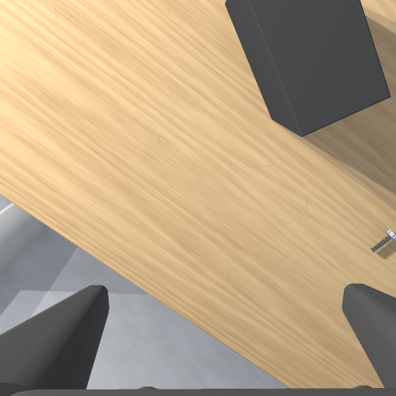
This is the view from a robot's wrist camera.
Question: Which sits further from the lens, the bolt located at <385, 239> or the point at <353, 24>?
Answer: bolt located at <385, 239>

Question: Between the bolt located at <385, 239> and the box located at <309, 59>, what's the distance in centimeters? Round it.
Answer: 20

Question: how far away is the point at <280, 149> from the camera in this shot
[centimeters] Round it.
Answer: 34

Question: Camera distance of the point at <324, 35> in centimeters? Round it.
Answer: 22

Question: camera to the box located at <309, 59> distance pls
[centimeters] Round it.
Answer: 23

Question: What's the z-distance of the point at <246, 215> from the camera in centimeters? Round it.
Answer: 36

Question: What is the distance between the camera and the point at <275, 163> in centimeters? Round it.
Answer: 34

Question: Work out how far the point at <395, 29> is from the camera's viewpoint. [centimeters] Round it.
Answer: 31

